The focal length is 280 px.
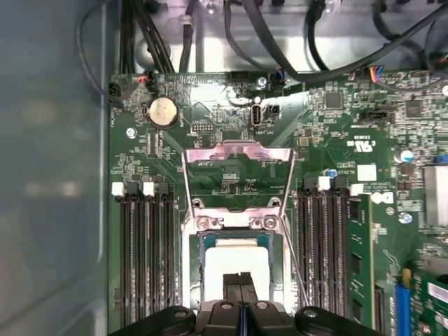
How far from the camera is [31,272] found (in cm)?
12.2

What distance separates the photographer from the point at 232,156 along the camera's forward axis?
19.4 centimetres

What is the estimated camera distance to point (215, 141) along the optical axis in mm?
200

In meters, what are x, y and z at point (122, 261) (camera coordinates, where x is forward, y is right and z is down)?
(0.193, -0.070, 0.063)

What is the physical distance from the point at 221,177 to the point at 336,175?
7.9cm

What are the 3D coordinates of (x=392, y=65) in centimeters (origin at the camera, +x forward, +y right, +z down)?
(21.3, 13.2, -8.1)

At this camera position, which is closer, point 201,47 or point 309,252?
point 309,252

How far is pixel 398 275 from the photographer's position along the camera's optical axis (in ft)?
0.638

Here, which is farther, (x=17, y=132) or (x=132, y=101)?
(x=132, y=101)

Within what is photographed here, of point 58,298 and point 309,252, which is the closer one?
point 58,298

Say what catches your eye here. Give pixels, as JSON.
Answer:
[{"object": "cpu cover", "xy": [237, 149]}]

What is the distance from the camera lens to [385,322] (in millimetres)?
191

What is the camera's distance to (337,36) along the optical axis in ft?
0.708

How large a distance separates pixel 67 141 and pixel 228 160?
0.329 ft

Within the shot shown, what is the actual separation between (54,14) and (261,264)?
18.8 centimetres

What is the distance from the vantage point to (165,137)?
200mm

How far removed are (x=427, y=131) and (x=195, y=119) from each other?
0.553ft

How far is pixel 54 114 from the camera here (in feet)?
0.464
